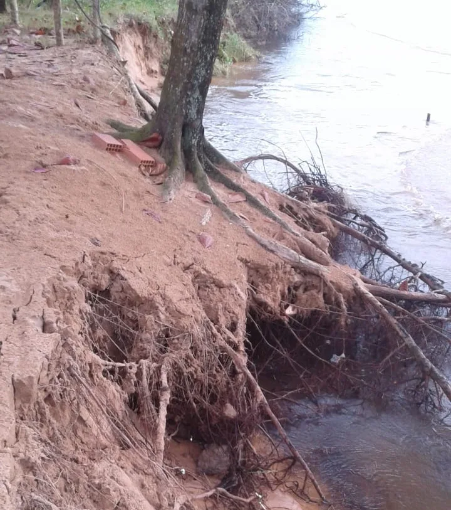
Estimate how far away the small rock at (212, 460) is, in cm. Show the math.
Edges: (197, 460), (231, 460)
True span ≈ 21.7 cm
Apparent span = 231 - 197 = 34 px
Focal length ≈ 580 px
Depth = focal length * true span / apparent span = 580 * 21.7 / 34 = 370.2 cm
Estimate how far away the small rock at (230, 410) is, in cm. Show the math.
Edges: (229, 403), (229, 419)
True span ≈ 10.8 cm
Apparent span = 419 - 403 = 16 px
Depth = focal length * true span / apparent span = 580 * 10.8 / 16 = 391.5 cm
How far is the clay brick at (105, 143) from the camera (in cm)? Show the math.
Edges: (91, 136), (122, 148)
True span ≈ 29.1 cm
Apparent span = sqrt((122 - 91)^2 + (148 - 136)^2) = 33 px
Depth = focal length * true span / apparent span = 580 * 29.1 / 33 = 511.5 cm
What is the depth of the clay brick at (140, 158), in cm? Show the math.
Edges: (120, 140), (154, 166)
True span ≈ 37.7 cm
Apparent span = sqrt((154 - 120)^2 + (166 - 140)^2) = 43 px
Depth = focal length * true span / apparent span = 580 * 37.7 / 43 = 508.5 cm
